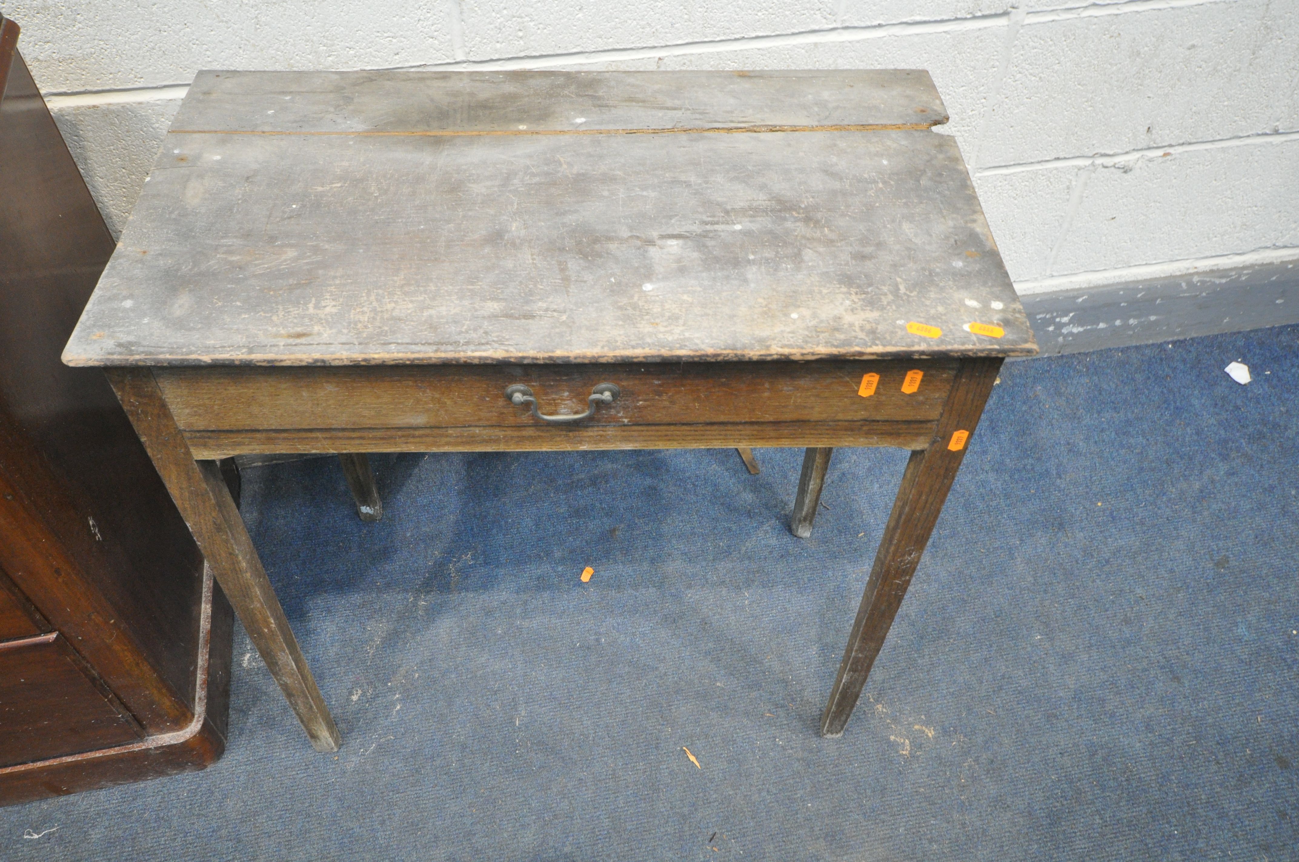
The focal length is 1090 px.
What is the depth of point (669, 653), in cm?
149.7
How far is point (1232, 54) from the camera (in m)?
1.580
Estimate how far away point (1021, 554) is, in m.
1.615
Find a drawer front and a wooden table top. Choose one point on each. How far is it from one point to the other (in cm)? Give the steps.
Drawer front: at (552, 393), depth ≈ 97.1 cm
Wooden table top: at (551, 226), depth ≈ 103.7 cm
Gap in the image plane ≈ 16.3 cm
Depth gap = 103.7 - 97.1 = 6.6 cm
Total distance = √(gap in the image plane² + depth gap²) = √(16.3² + 6.6²) = 17.6 cm
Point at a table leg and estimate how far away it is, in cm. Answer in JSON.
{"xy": [225, 548], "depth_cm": 108.5}
